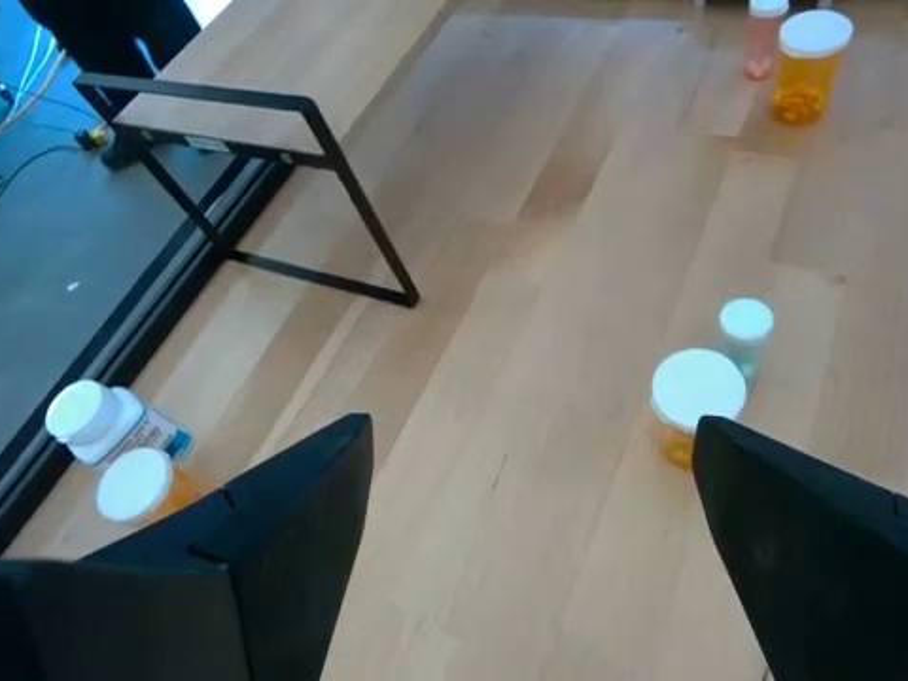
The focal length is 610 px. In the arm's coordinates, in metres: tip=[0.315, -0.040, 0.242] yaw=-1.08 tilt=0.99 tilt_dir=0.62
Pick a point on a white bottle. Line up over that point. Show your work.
White bottle: pixel (99, 419)
Going straight down, the gripper lands at: (591, 669)
Error right in the image ≈ -0.286 m
Error up in the image ≈ 0.137 m
Image right, in the arm's axes = (cos(yaw), sin(yaw)) = (cos(-1.08), sin(-1.08)) = (0.471, -0.882)
Image up, in the arm's axes = (-sin(yaw), cos(yaw)) = (0.882, 0.471)
Move = error right × image right + error up × image up = -0.286 × (0.471, -0.882) + 0.137 × (0.882, 0.471) = (-0.014, 0.317) m
Target = tip + move = (0.315, -0.040) + (-0.014, 0.317) = (0.301, 0.277) m
Distance to move = √((-0.014)² + 0.317²) = 0.317 m
Lined up already (within 0.02 m)? 0.317 ≥ 0.02, so no
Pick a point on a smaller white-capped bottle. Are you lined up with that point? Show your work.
Smaller white-capped bottle: pixel (746, 314)
Going straight down, the gripper lands at: (591, 669)
Error right in the image ≈ 0.102 m
Error up in the image ≈ 0.157 m
Image right, in the arm's axes = (cos(yaw), sin(yaw)) = (cos(-1.08), sin(-1.08)) = (0.471, -0.882)
Image up, in the arm's axes = (-sin(yaw), cos(yaw)) = (0.882, 0.471)
Move = error right × image right + error up × image up = 0.102 × (0.471, -0.882) + 0.157 × (0.882, 0.471) = (0.187, -0.016) m
Target = tip + move = (0.315, -0.040) + (0.187, -0.016) = (0.502, -0.056) m
Distance to move = √(0.187² + (-0.016)²) = 0.188 m
Lined up (within 0.02 m)? 0.188 ≥ 0.02, so no
